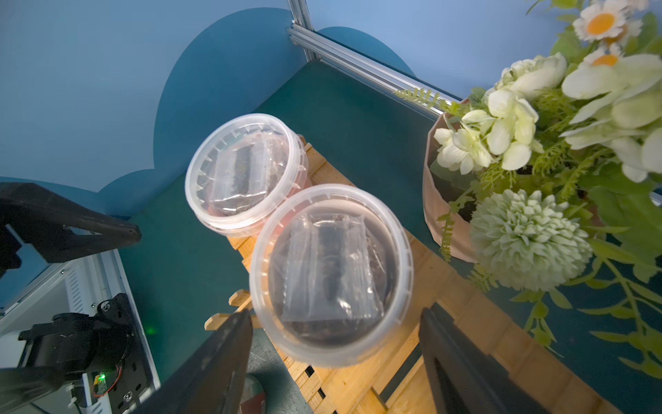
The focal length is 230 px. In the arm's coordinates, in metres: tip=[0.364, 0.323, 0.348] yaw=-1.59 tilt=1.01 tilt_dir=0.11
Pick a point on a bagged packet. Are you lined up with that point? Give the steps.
Bagged packet: pixel (329, 268)
Spot straight below the gripper: (332, 326)
Gap right in the picture ≈ 0.001 m
Gap up in the picture ≈ 0.020 m
Picture right, in the arm's axes = (cos(yaw), sin(yaw)) = (cos(-1.59), sin(-1.59)) = (-0.019, -1.000)
Picture up, in the arm's axes = (-sin(yaw), cos(yaw)) = (1.000, -0.019)
Move = gap right × picture right + gap up × picture up = 0.001 × (-0.019, -1.000) + 0.020 × (1.000, -0.019) = (0.020, -0.001) m
New position = tip + move = (0.364, 0.323) + (0.020, -0.001) = (0.384, 0.322) m
Length of the move = √(0.020² + (-0.001)²) = 0.02002 m
Lined up (within 0.02 m)? 0.02002 ≥ 0.02, so no
